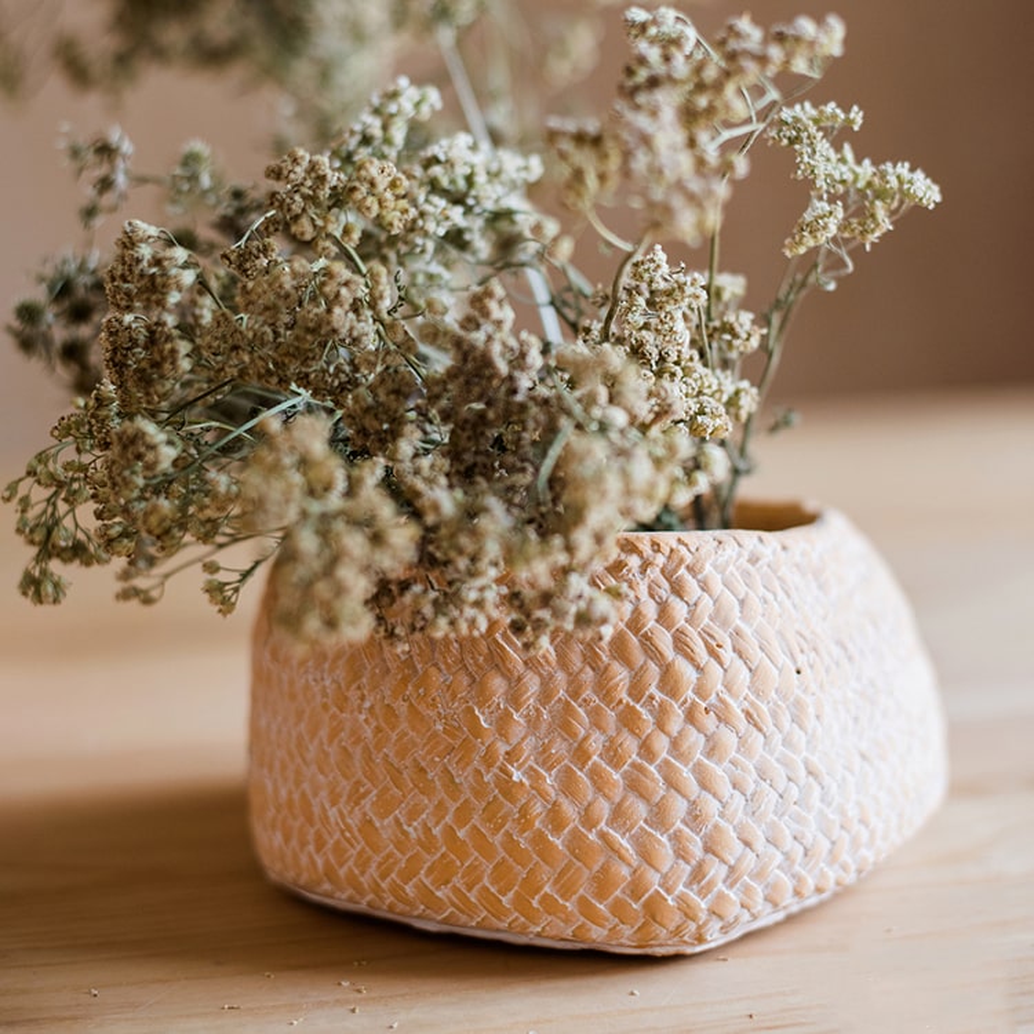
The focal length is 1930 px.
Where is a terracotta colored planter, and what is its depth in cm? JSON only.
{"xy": [614, 754], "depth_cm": 42.0}
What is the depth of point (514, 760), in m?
0.422
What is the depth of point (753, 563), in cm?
44.2
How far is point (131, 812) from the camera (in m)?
0.555
